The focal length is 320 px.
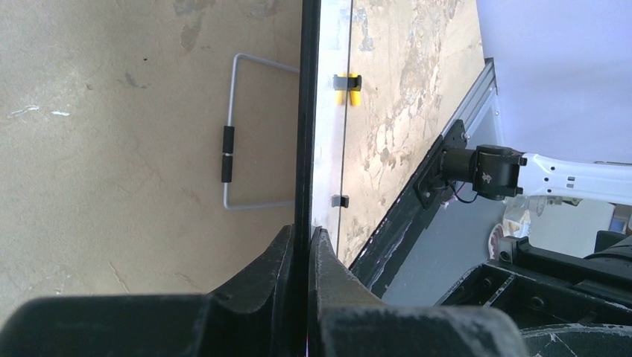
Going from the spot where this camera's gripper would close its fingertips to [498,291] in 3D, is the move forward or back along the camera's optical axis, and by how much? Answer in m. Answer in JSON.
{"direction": "forward", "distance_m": 0.029}

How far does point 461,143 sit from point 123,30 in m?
0.622

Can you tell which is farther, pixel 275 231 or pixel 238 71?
pixel 275 231

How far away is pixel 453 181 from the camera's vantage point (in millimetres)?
616

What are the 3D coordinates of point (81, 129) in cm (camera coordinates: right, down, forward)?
(-17.6, -3.8, 23.3)

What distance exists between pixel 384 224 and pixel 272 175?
0.252 meters

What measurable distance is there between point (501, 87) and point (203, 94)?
0.732 meters

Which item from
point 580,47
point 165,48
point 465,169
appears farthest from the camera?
point 580,47

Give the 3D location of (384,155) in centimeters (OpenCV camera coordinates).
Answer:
(10.1, -4.0, 50.6)

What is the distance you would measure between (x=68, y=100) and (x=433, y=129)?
0.544 metres

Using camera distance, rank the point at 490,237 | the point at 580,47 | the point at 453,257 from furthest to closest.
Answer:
the point at 490,237 → the point at 453,257 → the point at 580,47

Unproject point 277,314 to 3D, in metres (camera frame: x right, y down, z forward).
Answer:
(-0.010, 0.030, 0.072)

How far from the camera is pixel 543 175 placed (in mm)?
481

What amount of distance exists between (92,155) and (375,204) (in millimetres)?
381

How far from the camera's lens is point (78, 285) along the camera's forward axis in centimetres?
24.7

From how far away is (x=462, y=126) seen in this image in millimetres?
669

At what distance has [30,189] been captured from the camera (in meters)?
0.219

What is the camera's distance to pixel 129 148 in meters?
0.256

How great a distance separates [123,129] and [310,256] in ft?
0.725

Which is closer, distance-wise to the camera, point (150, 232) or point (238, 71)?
point (150, 232)

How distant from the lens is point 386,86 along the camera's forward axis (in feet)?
1.569

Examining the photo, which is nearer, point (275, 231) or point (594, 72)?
point (275, 231)

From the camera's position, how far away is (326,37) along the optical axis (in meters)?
0.114

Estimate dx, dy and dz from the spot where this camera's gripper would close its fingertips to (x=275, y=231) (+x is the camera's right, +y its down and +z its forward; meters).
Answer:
(-0.046, 0.035, 0.228)

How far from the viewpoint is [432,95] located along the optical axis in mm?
577

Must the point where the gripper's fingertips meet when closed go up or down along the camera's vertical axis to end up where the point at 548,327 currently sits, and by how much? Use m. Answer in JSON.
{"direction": "down", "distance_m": 0.049}

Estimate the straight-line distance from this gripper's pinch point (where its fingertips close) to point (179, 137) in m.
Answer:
0.189
